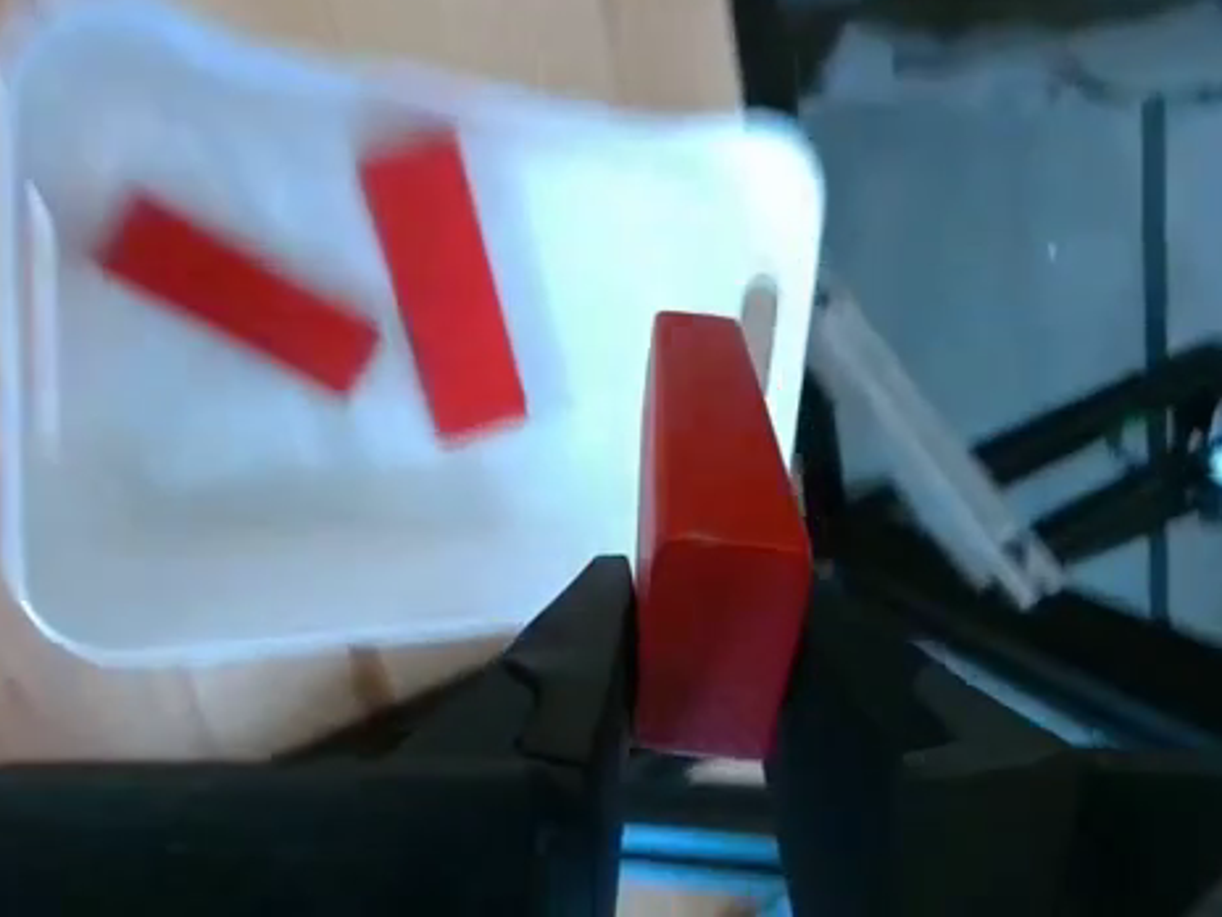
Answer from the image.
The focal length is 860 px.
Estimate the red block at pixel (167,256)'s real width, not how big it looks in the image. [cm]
2.4
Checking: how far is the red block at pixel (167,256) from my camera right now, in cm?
24.1
